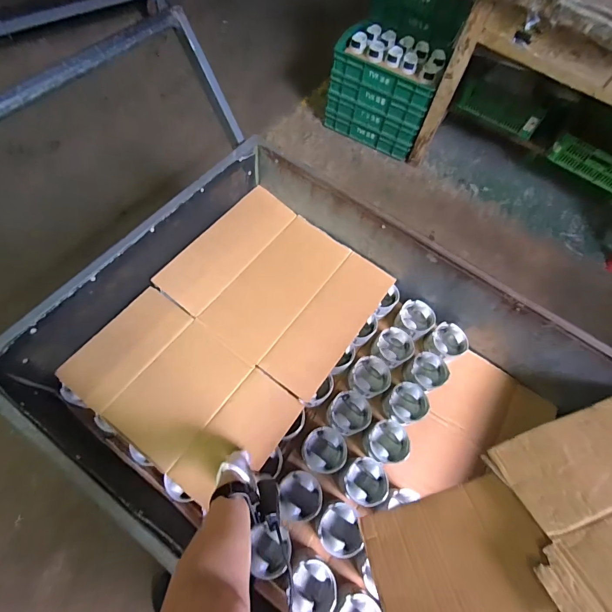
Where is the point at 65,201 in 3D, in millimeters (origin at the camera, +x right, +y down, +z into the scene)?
(-1073, -468, 1546)

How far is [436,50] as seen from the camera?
1519mm

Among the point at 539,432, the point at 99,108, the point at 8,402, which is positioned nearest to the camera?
the point at 539,432

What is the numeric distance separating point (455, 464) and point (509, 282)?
1.02 meters

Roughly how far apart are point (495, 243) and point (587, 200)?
0.50 meters

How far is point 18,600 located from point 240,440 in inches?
33.93

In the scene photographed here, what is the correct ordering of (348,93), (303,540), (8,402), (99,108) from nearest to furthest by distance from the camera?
(8,402), (303,540), (99,108), (348,93)

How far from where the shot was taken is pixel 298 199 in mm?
933

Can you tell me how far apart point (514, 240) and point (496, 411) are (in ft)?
3.43

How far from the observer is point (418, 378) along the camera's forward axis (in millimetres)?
856

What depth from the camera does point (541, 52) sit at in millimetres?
1173

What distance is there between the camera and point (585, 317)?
1536mm

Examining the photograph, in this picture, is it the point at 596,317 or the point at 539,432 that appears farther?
the point at 596,317

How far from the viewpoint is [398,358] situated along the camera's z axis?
90.1 cm

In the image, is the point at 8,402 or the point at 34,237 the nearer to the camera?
the point at 8,402

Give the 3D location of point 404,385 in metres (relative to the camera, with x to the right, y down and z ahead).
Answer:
(0.238, 0.192, 0.840)

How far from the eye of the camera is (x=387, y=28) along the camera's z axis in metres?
1.57

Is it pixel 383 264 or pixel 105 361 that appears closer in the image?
pixel 105 361

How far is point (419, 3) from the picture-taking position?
1492 millimetres

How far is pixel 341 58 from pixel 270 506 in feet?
5.84

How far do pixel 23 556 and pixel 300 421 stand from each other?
0.97 metres

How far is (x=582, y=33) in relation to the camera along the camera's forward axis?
1.02 metres

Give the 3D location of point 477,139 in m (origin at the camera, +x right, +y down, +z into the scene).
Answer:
(0.951, -0.922, 1.915)
